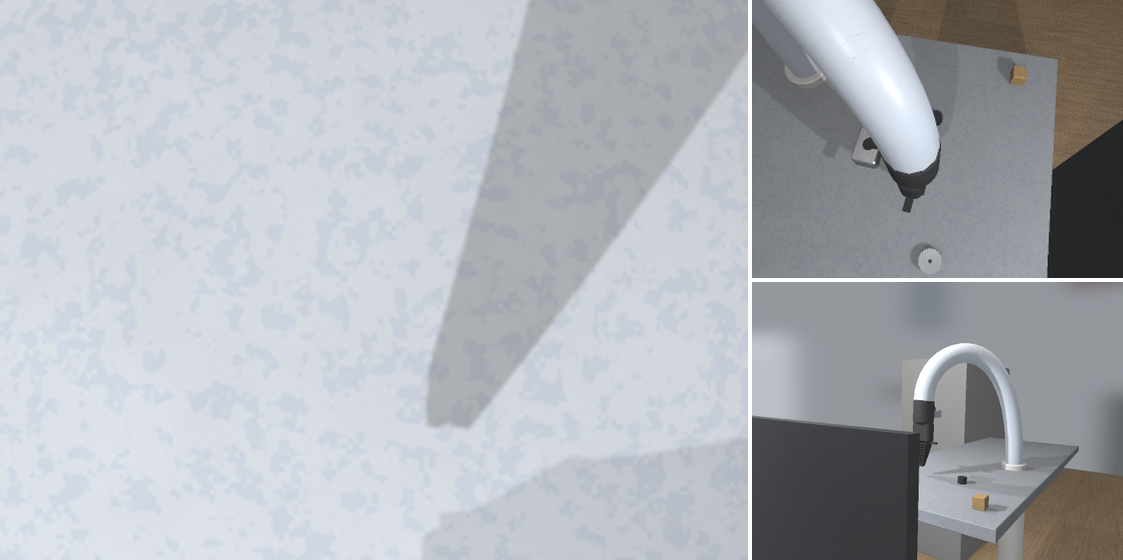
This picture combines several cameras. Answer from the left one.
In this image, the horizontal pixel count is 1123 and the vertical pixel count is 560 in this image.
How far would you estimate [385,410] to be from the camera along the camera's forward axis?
0.18m

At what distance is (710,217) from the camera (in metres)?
0.18

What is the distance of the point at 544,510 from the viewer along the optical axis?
17.7 centimetres

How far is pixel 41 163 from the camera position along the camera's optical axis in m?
0.19

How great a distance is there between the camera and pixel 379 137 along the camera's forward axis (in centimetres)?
18.7

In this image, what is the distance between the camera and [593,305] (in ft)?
0.60

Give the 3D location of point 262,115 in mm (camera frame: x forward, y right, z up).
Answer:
(188, -29, 43)

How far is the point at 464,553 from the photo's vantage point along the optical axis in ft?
0.58

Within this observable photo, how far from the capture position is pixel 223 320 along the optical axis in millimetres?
183

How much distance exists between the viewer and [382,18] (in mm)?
191
